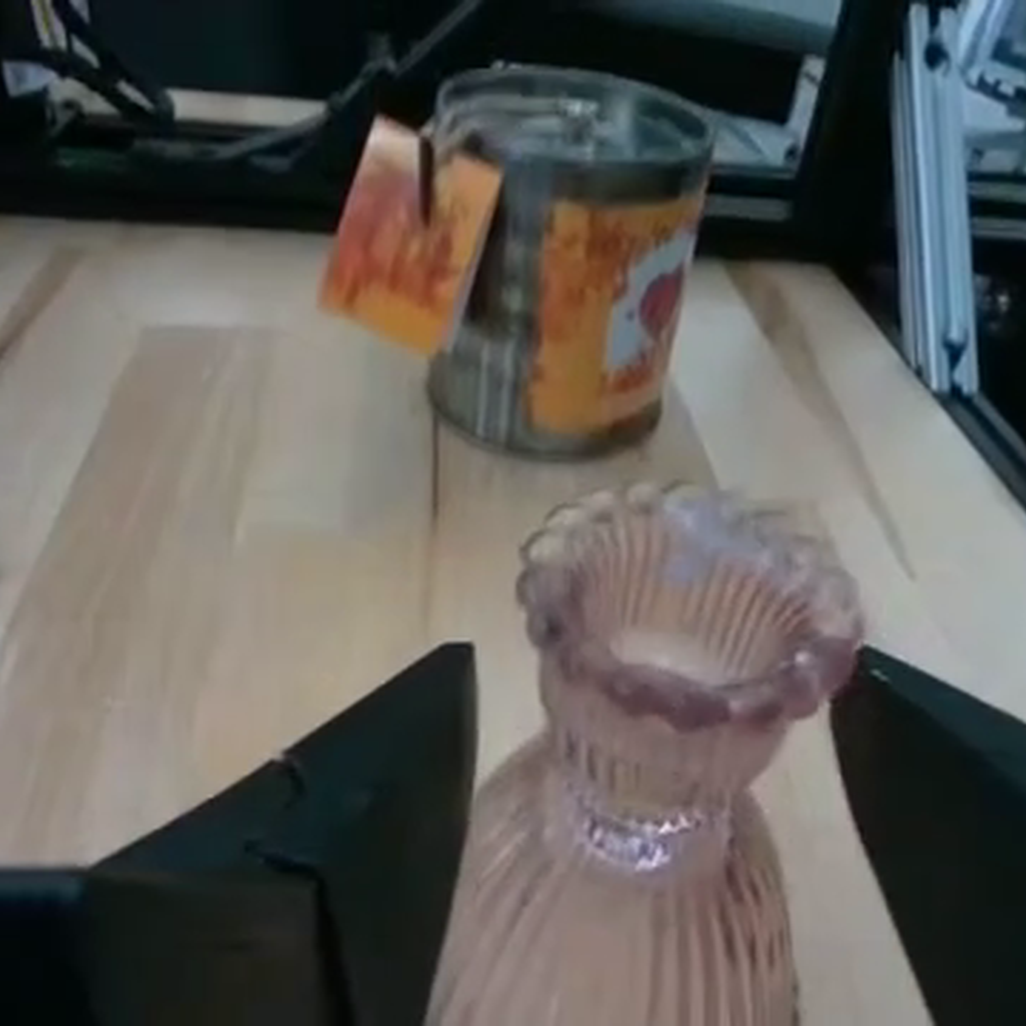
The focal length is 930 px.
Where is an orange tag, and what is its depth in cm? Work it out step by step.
Position in the image: (406, 257)
Edges: (344, 215), (473, 261)
Size in pixels = sqrt((473 - 344)**2 + (261 - 215)**2) = 137 px
Physical size ~ 3.6 cm
Depth = focal length * physical size / size in pixels = 930 * 3.6 / 137 = 24.4 cm
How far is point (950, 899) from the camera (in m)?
0.080
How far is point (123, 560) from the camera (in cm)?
22.6
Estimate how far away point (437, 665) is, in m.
0.098
